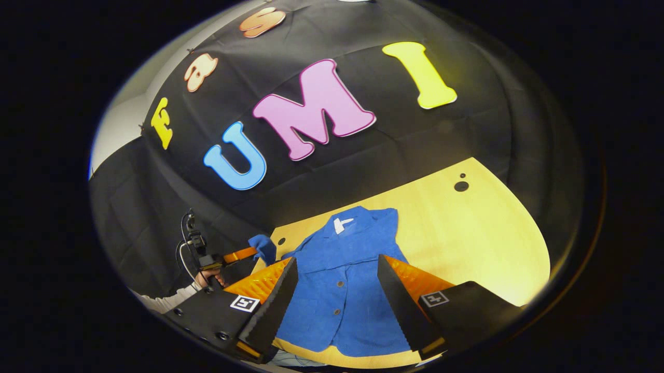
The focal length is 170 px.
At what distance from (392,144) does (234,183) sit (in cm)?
74.9

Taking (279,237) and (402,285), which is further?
(279,237)

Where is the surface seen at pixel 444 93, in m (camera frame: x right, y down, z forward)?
(0.379, -0.376, 0.374)

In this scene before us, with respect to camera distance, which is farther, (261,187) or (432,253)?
(261,187)

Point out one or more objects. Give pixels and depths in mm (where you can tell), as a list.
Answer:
- blue button-front jacket (342, 282): 418 mm
- light wooden table (467, 243): 304 mm
- blue cuff (265, 247)

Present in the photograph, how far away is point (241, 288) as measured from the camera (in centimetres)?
8.0

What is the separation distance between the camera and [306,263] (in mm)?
573

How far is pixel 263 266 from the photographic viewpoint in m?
0.705

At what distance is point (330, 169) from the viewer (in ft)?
2.149

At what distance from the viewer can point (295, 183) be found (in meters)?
0.721

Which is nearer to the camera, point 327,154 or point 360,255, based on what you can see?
point 360,255

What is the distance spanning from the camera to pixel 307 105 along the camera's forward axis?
47.7 centimetres

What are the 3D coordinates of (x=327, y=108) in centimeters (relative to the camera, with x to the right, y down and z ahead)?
(-1.9, -30.3, 47.7)

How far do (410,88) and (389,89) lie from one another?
0.072 meters

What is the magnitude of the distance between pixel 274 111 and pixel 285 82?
0.130m

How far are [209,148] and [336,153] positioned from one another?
61.0 centimetres

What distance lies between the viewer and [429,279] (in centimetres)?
8.6

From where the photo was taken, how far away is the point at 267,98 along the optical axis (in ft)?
1.526
